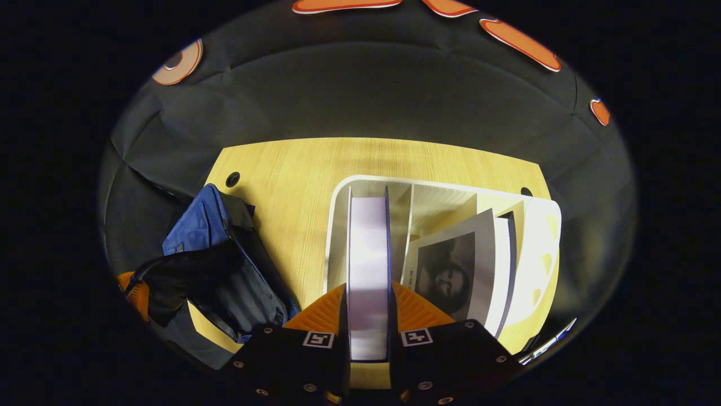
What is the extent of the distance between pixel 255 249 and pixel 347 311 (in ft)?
0.914

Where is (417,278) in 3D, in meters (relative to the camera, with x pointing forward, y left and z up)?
(0.251, -0.090, -0.134)

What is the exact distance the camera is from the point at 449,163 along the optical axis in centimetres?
40.7

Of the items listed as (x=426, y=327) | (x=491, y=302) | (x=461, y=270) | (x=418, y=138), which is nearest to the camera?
(x=426, y=327)

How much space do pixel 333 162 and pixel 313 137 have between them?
107 millimetres

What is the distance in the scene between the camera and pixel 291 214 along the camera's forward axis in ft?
1.196

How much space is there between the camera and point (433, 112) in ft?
0.976

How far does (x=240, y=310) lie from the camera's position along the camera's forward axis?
0.251 m

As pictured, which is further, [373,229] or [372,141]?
[372,141]

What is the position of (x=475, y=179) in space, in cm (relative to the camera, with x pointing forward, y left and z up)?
(39.2, -29.4, 7.0)

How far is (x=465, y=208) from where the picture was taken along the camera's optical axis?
0.687ft

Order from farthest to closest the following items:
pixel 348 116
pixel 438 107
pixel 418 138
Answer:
pixel 418 138
pixel 348 116
pixel 438 107

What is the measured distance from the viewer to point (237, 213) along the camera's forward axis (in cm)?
30.0

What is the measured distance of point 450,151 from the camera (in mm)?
418

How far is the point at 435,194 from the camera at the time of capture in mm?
194

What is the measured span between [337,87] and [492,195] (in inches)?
11.82

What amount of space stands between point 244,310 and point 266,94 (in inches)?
19.33

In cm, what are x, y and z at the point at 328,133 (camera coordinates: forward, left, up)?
(41.2, 8.0, 19.4)

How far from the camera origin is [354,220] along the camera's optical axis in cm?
15.8

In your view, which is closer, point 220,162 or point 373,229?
point 373,229

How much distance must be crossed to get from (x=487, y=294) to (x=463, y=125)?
0.375 metres

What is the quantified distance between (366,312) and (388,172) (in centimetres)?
33.5
